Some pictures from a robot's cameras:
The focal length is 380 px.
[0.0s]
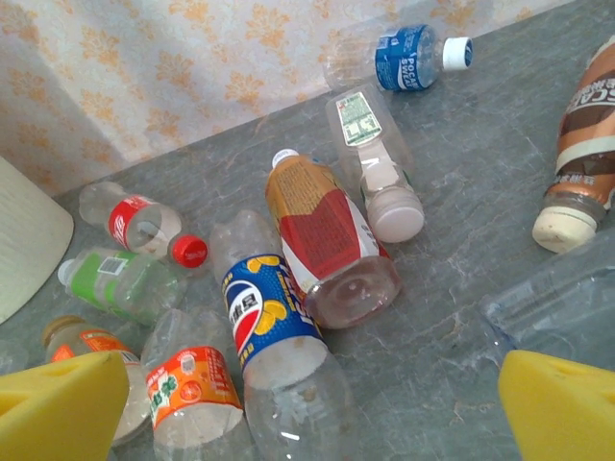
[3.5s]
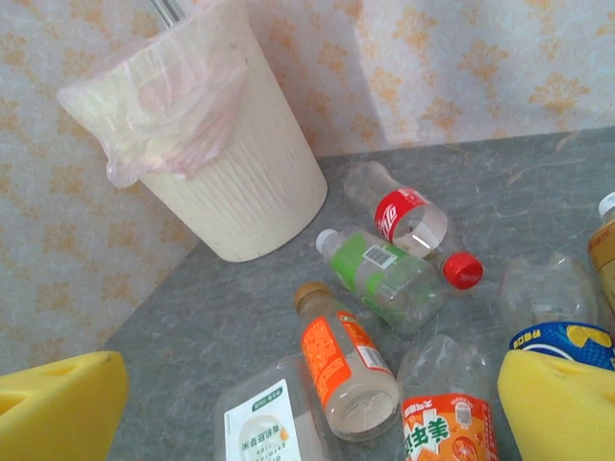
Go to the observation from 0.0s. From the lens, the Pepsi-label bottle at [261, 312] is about 9.6 inches away.
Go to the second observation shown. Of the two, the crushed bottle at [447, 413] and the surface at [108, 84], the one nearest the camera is the crushed bottle at [447, 413].
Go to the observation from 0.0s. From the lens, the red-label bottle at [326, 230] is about 10.0 inches away.
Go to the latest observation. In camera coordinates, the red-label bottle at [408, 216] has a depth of 14.3 inches.
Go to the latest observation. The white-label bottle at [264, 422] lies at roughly 11.0 inches from the camera.
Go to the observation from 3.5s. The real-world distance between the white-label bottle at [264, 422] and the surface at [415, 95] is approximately 18.1 inches.
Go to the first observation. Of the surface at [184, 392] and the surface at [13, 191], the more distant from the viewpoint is the surface at [13, 191].
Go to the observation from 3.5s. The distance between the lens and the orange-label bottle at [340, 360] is 10.8 inches.
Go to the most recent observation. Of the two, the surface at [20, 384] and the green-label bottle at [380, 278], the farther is the green-label bottle at [380, 278].
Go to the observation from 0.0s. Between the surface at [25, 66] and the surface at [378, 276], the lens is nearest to the surface at [378, 276].
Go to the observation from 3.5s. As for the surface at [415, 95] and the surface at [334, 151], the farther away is the surface at [334, 151].
